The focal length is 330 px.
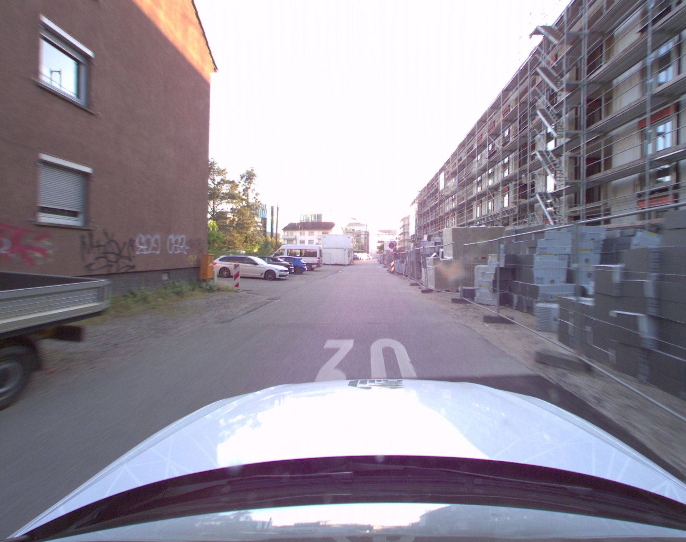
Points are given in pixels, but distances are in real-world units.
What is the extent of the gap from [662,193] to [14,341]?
16028 millimetres

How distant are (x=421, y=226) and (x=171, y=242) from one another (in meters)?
49.5

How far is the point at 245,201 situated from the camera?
6638cm

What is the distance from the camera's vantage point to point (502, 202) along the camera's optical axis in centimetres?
2373

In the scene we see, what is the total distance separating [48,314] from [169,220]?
8.20 m

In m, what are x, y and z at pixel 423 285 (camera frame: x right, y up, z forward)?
(3.82, -0.62, 15.31)

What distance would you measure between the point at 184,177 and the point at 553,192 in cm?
1608

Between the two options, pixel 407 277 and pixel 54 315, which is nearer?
pixel 54 315

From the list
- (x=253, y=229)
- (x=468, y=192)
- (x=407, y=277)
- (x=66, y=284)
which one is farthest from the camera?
(x=253, y=229)

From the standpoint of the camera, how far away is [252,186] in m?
69.5

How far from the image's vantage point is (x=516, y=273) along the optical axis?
995 cm

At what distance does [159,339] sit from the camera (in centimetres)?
674

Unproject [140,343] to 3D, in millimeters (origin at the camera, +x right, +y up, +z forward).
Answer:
(-3597, -1256, 6420)

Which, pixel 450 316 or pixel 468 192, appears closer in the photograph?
pixel 450 316

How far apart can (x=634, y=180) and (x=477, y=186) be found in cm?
1870

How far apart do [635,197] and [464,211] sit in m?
21.4

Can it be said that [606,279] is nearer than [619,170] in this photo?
Yes

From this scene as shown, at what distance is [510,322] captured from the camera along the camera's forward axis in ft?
24.4

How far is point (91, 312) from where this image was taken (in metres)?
4.81

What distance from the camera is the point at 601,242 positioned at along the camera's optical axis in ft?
29.4

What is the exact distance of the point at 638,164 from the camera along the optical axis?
10.2 metres

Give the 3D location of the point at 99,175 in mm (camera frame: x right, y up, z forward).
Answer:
(-5982, 2355, 8706)

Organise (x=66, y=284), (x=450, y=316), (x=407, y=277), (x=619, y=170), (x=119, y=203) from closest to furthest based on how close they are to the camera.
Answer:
(x=66, y=284)
(x=450, y=316)
(x=119, y=203)
(x=619, y=170)
(x=407, y=277)
